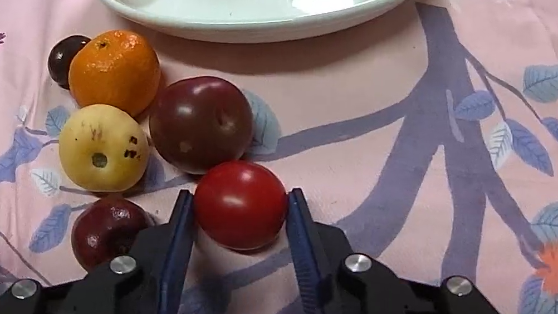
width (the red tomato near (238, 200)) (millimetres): 32
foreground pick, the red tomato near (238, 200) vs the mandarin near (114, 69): red tomato
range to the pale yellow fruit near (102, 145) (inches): 4.9
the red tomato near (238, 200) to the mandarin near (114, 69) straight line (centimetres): 8.3
